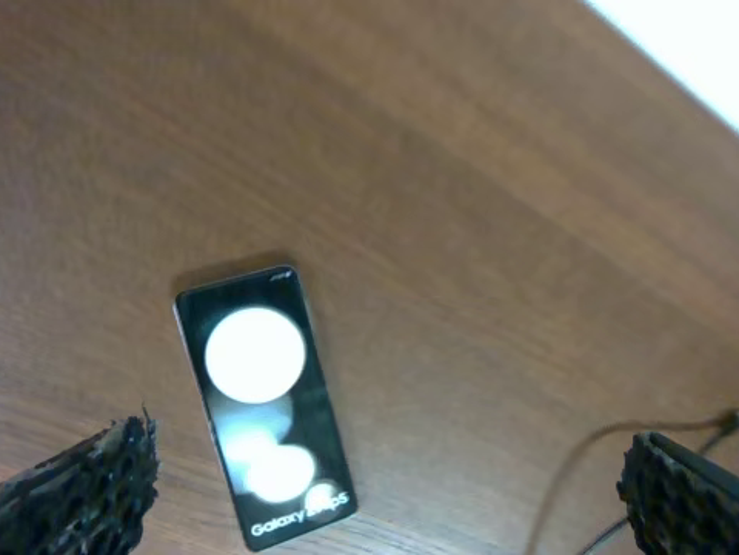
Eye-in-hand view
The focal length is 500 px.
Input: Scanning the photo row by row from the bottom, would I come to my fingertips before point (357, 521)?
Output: No.
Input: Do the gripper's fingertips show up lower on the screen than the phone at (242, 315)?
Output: Yes.
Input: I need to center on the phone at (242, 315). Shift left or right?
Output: left
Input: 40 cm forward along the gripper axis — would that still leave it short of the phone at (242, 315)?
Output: No.
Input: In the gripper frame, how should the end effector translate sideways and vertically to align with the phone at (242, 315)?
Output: Left: 9.2 cm / down: 7.5 cm.
